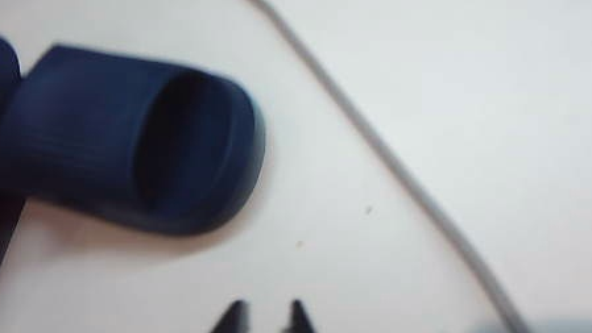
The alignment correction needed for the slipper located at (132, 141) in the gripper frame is 0.10 m to the left and 0.12 m down.
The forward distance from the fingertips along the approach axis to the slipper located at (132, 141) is 0.20 m.
